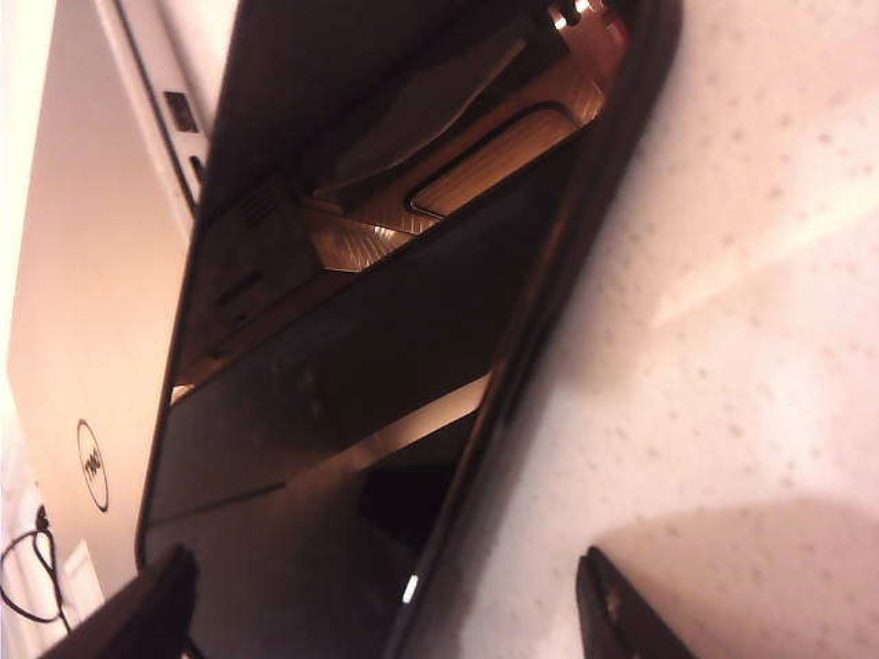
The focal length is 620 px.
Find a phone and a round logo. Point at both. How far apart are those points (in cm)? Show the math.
Phone: pixel (409, 257), depth ≈ 10.1 cm
Round logo: pixel (89, 453), depth ≈ 24.1 cm
Offset in the image plane ≈ 14.4 cm
Depth offset = 24.1 - 10.1 = 14.0 cm
Straight-line distance = sqrt(offset in the image plane^2 + depth offset^2) = sqrt(14.4^2 + 14.0^2) = 20.1 cm
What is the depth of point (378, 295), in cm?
10.7
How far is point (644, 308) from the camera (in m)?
0.085
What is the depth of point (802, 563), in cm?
7.5
